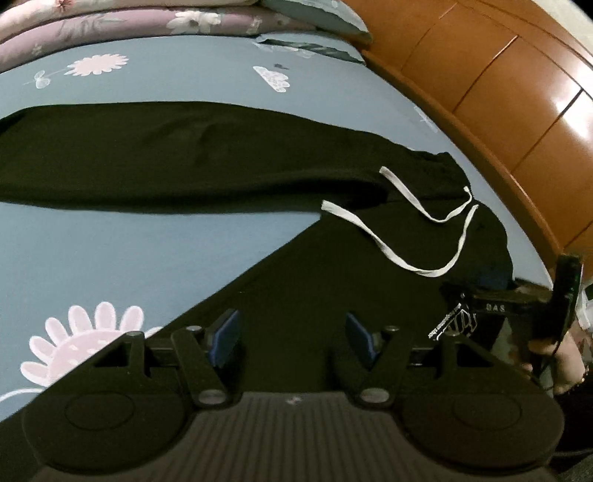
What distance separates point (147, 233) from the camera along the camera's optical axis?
231 mm

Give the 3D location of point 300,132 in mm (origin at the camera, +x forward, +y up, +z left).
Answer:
(391, 177, -10)

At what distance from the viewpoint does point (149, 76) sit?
1.269 feet

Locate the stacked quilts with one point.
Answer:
(111, 26)

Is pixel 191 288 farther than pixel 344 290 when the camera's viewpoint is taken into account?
No

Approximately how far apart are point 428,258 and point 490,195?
45.2cm

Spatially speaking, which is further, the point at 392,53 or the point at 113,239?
the point at 392,53

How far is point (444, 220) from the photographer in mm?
381

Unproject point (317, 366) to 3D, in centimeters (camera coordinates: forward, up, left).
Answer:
(21.0, -9.5, -1.9)

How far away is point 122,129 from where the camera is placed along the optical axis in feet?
0.922

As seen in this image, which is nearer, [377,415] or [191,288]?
[377,415]

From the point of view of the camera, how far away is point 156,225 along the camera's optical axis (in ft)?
0.782

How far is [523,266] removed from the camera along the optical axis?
0.455m

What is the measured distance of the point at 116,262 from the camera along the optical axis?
0.204 meters

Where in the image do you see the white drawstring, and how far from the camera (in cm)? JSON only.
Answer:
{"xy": [440, 271], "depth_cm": 32.4}

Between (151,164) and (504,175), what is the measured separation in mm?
812

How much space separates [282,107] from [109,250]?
368 millimetres

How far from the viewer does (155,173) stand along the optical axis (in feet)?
0.861

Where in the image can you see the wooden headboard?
(519, 92)

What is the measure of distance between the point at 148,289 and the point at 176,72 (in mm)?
445

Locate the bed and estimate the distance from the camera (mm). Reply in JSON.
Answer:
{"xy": [111, 252], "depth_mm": 207}
